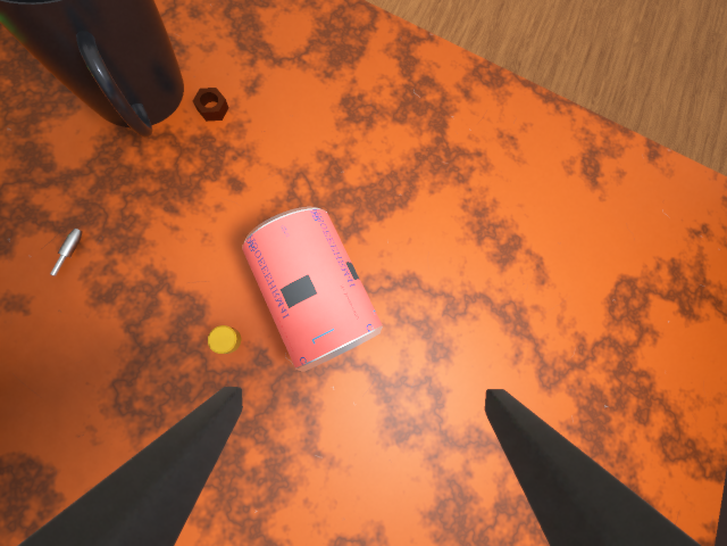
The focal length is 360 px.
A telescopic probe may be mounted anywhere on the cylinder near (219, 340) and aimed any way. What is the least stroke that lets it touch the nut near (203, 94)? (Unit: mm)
198

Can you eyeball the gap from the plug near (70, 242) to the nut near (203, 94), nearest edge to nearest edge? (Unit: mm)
146

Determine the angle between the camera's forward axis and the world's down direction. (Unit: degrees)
14

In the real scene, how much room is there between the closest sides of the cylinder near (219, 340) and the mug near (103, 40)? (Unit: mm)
161

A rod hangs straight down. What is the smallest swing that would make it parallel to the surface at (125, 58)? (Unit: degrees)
2

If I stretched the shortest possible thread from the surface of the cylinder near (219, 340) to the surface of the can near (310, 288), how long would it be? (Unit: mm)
35

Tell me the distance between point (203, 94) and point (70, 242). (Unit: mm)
174

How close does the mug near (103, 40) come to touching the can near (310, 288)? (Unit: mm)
115

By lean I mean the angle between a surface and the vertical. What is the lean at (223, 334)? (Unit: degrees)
90

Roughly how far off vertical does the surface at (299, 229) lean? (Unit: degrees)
79

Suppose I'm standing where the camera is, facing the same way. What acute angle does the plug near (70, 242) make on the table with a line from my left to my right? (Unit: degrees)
71

